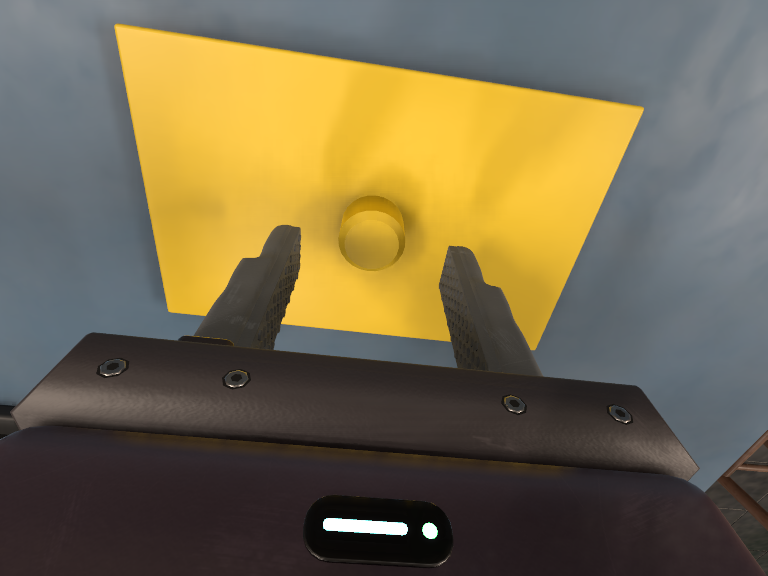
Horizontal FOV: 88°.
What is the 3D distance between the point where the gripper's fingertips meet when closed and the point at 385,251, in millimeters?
14

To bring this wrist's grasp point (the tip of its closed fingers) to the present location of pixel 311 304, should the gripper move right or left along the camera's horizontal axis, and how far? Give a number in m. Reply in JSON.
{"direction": "left", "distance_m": 0.035}

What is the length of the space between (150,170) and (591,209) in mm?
205

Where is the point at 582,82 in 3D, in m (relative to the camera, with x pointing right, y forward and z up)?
(0.086, 0.171, 0.089)

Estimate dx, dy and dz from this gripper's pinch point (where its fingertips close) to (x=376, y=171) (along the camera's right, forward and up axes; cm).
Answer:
(0.1, 1.6, 4.0)

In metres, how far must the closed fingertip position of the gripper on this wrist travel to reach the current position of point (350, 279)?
0.049

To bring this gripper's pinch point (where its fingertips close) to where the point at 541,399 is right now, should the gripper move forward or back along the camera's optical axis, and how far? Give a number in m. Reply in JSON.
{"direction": "back", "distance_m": 0.088}

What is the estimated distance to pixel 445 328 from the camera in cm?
22.8

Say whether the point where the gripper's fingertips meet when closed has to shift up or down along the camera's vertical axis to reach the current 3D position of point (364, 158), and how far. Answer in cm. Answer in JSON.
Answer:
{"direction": "up", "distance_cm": 4.5}

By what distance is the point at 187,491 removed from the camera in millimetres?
51

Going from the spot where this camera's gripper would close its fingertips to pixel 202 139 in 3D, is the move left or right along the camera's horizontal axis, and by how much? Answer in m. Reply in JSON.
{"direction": "left", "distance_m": 0.074}

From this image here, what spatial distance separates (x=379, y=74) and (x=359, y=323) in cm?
12.6

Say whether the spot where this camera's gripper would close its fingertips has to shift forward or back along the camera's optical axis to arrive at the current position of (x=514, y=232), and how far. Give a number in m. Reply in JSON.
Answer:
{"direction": "forward", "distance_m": 0.032}

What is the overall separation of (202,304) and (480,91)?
175 mm

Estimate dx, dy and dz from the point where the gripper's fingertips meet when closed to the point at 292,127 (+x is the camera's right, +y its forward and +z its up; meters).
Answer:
(-0.034, 0.005, 0.056)

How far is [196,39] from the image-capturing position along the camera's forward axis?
0.151m

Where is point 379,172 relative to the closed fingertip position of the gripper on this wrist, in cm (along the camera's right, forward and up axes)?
(0.3, 1.6, 4.0)

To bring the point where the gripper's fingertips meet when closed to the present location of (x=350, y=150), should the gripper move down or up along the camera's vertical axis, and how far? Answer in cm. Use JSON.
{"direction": "up", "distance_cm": 4.8}

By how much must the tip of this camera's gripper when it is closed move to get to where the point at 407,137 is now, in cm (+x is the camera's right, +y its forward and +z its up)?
(1.5, 0.8, 5.3)

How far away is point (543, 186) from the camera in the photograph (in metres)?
0.183
